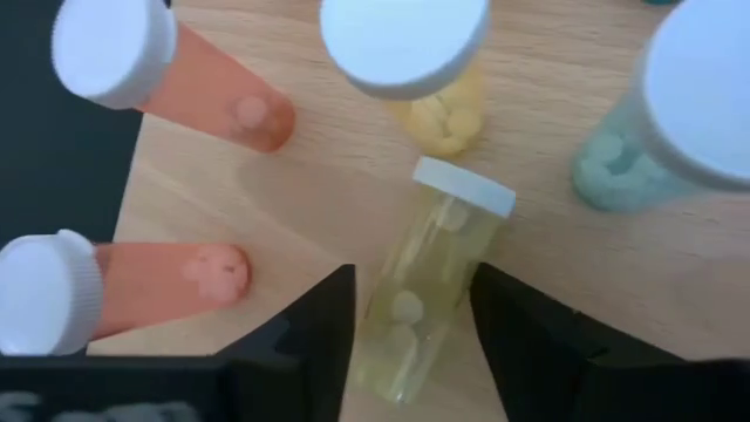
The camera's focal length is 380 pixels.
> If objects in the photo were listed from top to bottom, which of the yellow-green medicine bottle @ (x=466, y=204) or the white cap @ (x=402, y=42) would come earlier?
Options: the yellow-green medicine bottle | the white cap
the white cap
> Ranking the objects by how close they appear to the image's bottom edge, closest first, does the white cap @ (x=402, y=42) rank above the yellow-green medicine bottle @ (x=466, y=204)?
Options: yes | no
no
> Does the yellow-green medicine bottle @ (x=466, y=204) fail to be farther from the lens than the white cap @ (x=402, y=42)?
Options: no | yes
no
